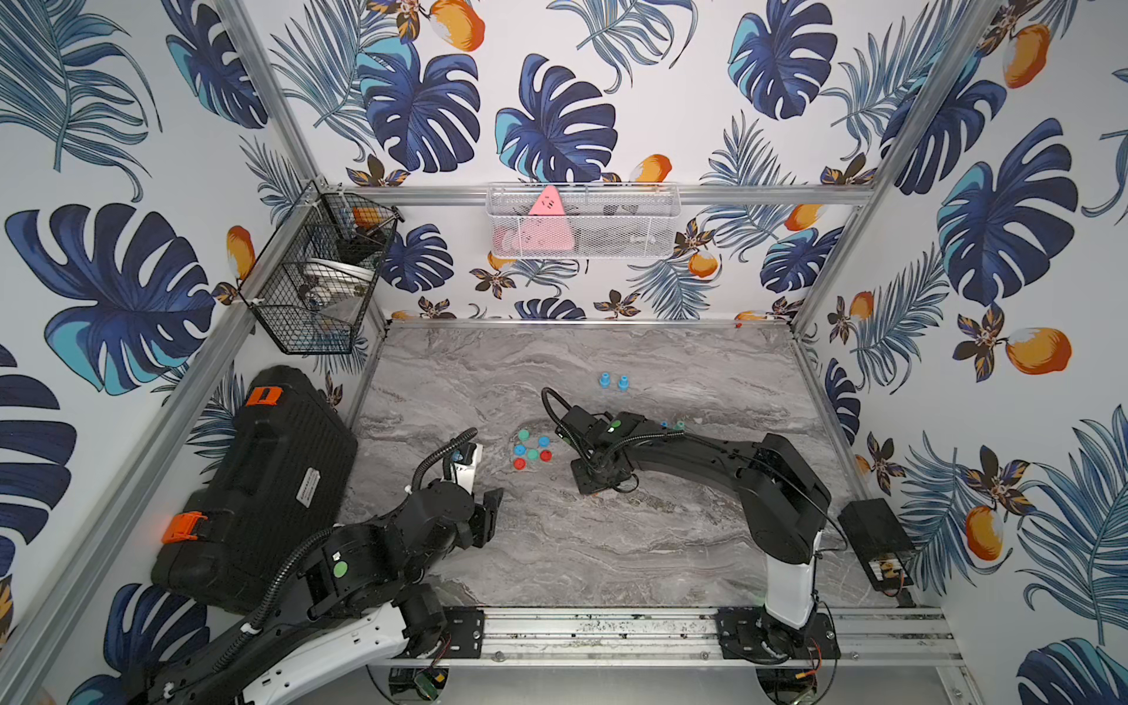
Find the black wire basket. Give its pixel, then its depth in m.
(312, 292), 0.847 m
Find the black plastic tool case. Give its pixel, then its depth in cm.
(283, 481), 72.9 cm
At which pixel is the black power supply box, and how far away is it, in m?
(870, 526), 0.819 m
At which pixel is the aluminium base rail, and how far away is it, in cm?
(514, 635), 77.3 cm
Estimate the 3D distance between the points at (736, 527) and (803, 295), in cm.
68.3
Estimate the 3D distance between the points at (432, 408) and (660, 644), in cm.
69.7
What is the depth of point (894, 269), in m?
0.89
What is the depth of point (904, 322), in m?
0.88
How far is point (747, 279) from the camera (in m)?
1.16
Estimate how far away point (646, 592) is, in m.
0.81
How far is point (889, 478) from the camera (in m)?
0.92
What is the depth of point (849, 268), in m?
1.07
